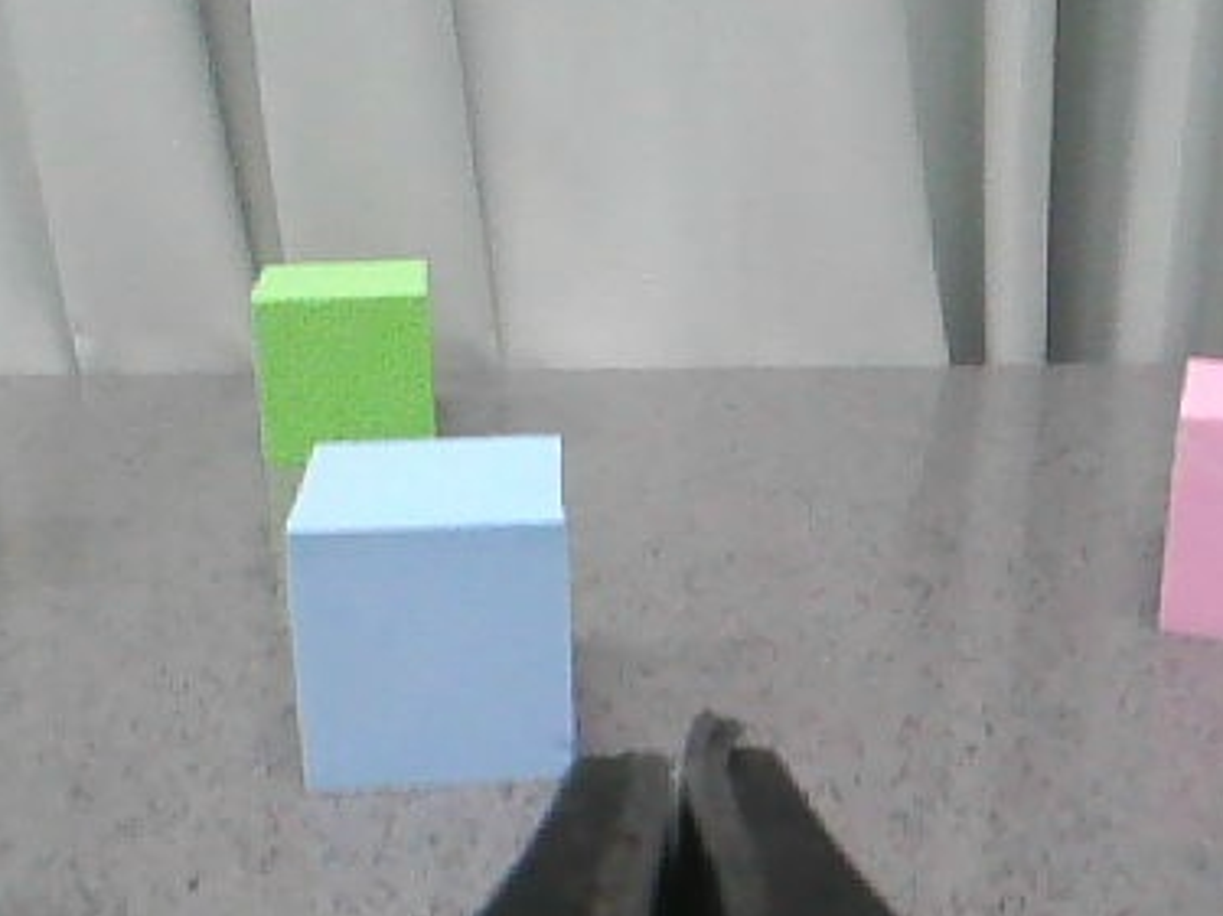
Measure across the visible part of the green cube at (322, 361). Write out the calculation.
Physical size ≈ 6.0 cm
Endpoints: (259, 367), (432, 353)
Apparent size = √((432 - 259)² + (367 - 353)²) = 174 px
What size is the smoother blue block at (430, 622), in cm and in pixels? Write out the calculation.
Physical size ≈ 8.2 cm
Endpoints: (423, 440), (437, 779)
Apparent size = √((437 - 423)² + (779 - 440)²) = 339 px
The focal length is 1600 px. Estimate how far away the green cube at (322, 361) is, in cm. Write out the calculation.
Depth = focal length · physical size / apparent size = 1600 · 6.0 / 174 = 55.2 cm
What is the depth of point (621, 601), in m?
0.455
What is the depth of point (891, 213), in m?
0.683
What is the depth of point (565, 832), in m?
0.105
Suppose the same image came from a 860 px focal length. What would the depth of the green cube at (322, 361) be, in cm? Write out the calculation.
Depth = focal length · physical size / apparent size = 860 · 6.0 / 174 = 29.7 cm
